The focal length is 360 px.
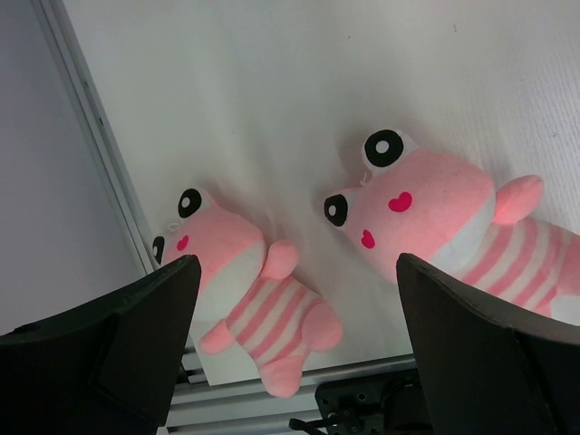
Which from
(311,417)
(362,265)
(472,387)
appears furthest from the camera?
(311,417)

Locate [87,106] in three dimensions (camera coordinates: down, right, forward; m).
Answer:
(-0.131, -0.244, 0.413)

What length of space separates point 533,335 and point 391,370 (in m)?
0.33

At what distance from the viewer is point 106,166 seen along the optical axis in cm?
42.3

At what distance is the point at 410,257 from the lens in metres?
0.13

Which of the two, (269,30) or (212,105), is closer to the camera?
(269,30)

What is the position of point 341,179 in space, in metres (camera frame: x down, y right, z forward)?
(-0.036, 0.044, 0.334)

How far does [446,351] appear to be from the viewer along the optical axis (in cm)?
9.9

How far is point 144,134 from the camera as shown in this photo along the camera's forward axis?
0.38 metres

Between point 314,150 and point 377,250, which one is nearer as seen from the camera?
point 377,250

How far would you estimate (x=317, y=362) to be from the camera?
377mm

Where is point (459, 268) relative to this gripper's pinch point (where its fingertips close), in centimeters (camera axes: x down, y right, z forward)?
(1.8, 12.0, 10.9)

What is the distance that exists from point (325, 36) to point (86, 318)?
1.005 ft

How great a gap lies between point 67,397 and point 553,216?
348 mm

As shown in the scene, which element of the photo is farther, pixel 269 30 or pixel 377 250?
pixel 269 30

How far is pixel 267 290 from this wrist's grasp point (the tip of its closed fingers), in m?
0.17

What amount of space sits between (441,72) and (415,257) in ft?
0.74

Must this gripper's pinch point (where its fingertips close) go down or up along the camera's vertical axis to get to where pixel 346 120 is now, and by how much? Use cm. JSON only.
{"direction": "up", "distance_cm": 10.8}

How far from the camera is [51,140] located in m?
0.40

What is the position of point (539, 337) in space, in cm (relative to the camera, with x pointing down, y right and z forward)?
(2.1, 4.3, 6.2)

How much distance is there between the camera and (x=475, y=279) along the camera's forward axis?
0.26m

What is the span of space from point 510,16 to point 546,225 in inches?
6.52

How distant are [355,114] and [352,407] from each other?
296 millimetres

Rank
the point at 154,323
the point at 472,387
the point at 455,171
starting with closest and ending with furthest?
the point at 472,387, the point at 154,323, the point at 455,171

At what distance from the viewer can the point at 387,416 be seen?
12.49 inches

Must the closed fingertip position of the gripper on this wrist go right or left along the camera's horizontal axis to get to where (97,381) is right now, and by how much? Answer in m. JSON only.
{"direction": "left", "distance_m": 0.044}

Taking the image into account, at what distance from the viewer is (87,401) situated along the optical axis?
7.3 centimetres
